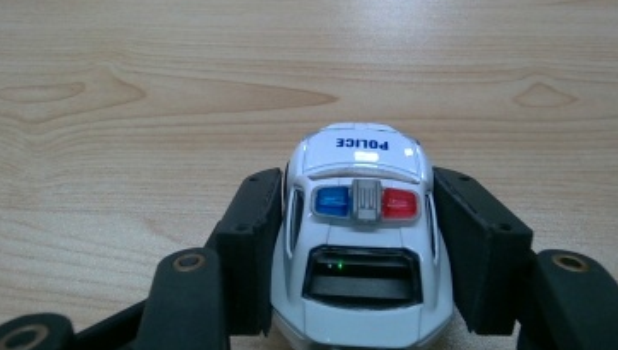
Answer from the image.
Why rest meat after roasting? Resting lets the juices settle so the meat stays moist when it is cut.
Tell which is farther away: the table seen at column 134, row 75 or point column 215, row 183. table seen at column 134, row 75
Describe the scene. A white toy police car with a blue and red light bar sits between two black gripper fingers. Behind it is a light wood-grain surface with nothing else on it.
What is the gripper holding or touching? A white toy police car
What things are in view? A white toy police car, black gripper fingers and a light wood-grain surface are in view.
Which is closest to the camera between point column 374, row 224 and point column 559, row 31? point column 374, row 224
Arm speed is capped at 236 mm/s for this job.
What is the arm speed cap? The arm speed is capped at 236 mm/s.
